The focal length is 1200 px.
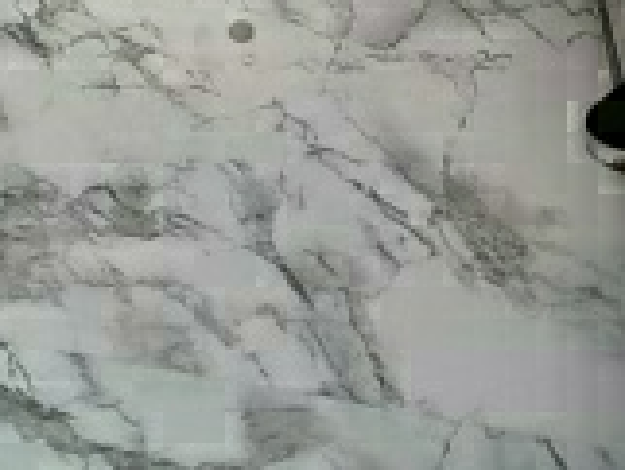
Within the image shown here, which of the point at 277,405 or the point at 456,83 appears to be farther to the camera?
the point at 456,83

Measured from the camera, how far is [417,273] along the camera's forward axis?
0.946 feet

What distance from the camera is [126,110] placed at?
296mm

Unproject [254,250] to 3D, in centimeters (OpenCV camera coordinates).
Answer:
(-1.4, 0.4, 28.8)

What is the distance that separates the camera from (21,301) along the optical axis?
283mm

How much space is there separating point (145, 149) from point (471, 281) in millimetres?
85

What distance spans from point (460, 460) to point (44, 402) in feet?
0.31

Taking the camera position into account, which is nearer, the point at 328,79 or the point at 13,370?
the point at 13,370

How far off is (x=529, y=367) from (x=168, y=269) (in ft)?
0.29

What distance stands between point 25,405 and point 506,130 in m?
0.13

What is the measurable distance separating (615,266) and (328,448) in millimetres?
83

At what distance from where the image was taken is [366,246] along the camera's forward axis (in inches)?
11.40

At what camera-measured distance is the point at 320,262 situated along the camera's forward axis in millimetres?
288

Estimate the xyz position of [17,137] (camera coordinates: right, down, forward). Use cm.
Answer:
(-6.9, -2.3, 29.3)

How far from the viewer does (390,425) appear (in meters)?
0.28

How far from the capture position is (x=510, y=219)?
29.3cm

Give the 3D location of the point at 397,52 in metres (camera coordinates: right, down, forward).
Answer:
(0.022, -0.047, 0.303)

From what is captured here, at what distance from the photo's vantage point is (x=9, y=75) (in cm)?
29.7

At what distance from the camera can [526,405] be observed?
281 millimetres

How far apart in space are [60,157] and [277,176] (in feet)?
0.17
